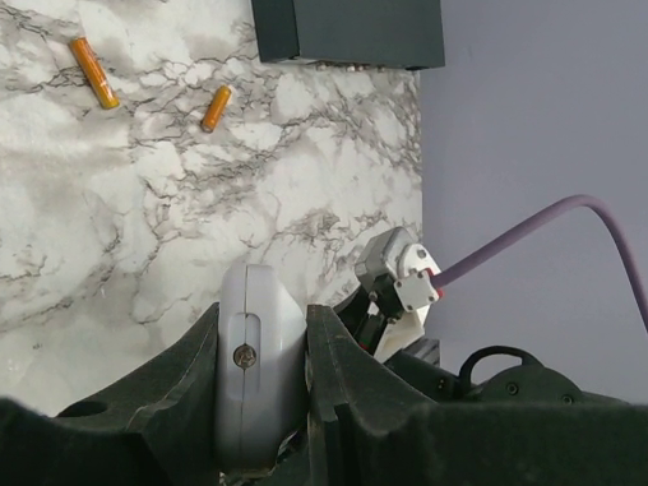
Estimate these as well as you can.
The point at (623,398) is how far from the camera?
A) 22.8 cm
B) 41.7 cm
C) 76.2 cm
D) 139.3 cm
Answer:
C)
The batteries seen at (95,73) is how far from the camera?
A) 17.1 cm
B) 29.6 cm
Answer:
B)
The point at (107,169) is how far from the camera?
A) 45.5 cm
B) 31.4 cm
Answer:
B)
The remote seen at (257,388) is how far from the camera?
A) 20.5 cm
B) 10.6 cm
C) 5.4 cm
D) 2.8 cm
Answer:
B)
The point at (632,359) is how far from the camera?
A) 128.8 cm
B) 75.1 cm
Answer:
B)
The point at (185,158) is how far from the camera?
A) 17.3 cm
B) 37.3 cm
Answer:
B)
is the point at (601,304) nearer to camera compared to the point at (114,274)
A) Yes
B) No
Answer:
B)
